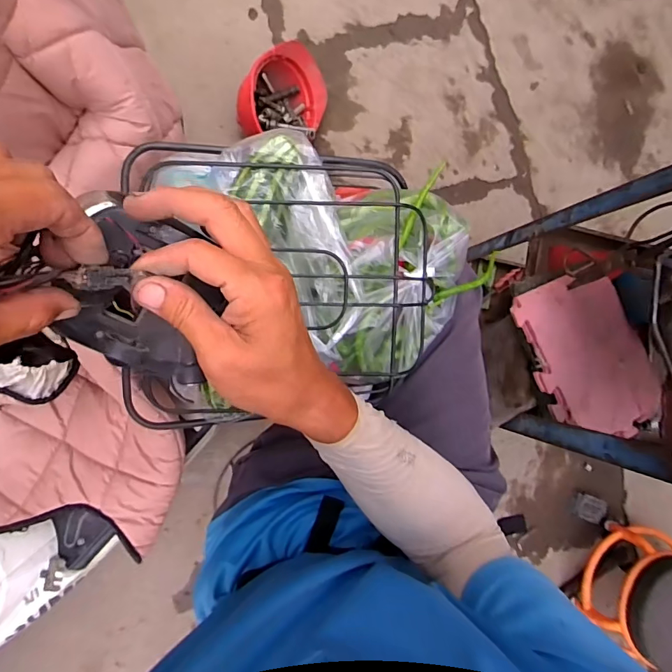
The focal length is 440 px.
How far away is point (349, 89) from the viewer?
47.76 inches

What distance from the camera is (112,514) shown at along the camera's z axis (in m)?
0.730

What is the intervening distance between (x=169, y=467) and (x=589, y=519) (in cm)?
113.8

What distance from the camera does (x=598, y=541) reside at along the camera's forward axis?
1249 mm

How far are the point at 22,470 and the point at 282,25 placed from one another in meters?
1.226

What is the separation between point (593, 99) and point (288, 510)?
146.9 centimetres

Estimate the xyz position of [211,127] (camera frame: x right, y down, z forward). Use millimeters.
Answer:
(-330, -549, 1124)

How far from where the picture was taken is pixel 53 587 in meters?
0.721

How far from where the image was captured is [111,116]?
44.7 cm

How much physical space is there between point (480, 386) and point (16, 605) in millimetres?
800

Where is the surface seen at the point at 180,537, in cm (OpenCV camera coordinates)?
(-38.1, 48.8, 107.1)

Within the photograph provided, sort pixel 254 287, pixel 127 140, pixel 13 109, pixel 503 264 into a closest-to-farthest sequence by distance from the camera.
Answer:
1. pixel 254 287
2. pixel 13 109
3. pixel 127 140
4. pixel 503 264

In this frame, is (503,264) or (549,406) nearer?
(549,406)

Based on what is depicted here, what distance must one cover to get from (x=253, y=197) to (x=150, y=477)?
0.544m

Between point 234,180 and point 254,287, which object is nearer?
point 254,287

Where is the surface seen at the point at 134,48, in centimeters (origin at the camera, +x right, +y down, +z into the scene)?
(-30.8, -44.0, 64.5)

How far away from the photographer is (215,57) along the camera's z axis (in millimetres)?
1129

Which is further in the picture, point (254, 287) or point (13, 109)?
point (13, 109)

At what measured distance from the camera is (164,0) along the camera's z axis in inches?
42.96

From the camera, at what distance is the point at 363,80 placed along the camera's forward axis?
47.98 inches

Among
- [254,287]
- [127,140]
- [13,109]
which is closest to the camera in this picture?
[254,287]

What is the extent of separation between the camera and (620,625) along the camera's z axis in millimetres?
1074

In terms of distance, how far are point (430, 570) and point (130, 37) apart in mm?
795
